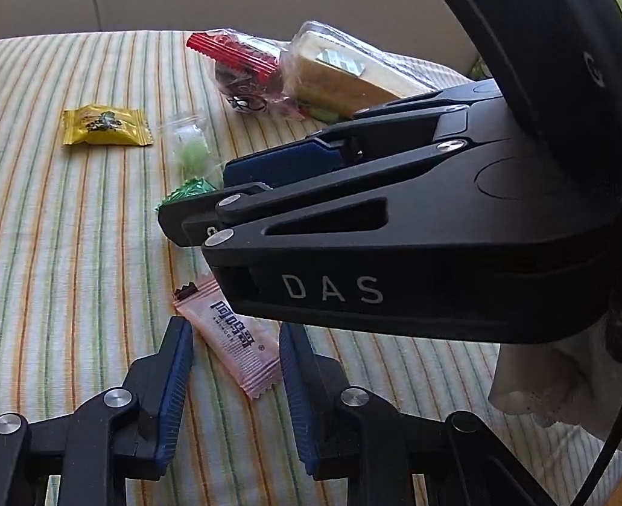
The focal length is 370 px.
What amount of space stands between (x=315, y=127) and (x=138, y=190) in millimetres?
120

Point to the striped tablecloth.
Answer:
(2, 284)

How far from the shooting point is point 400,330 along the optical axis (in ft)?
0.201

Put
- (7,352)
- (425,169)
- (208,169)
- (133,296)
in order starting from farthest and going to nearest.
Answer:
(208,169)
(133,296)
(7,352)
(425,169)

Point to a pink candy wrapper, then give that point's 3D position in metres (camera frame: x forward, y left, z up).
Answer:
(238, 339), at (0.126, 0.025, -0.030)

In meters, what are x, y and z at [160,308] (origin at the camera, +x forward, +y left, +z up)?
(0.126, 0.054, -0.021)

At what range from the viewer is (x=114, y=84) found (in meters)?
0.186

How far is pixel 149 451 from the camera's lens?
0.062 meters

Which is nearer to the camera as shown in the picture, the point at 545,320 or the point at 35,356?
the point at 545,320

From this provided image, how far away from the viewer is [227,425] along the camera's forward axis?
110mm

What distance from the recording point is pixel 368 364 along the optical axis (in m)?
0.143

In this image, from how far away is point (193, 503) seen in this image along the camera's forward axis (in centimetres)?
9.1

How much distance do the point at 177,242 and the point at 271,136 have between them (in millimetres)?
97

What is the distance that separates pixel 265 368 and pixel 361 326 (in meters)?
0.070

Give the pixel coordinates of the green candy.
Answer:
(183, 194)

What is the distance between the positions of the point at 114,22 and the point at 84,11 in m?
0.058

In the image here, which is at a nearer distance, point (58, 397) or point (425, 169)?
point (425, 169)

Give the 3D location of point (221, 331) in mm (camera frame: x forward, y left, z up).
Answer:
(125, 31, -28)

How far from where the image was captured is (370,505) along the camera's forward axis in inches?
2.03

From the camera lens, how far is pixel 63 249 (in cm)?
12.2
